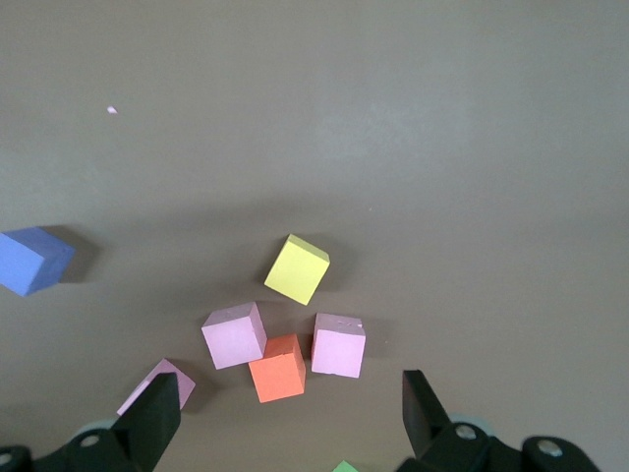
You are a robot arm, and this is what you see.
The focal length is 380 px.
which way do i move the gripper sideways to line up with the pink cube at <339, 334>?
Right.
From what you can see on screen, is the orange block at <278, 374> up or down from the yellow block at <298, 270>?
Down.
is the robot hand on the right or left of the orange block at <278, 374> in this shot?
Right.
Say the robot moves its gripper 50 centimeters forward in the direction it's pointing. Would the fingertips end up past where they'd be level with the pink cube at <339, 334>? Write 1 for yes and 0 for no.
1
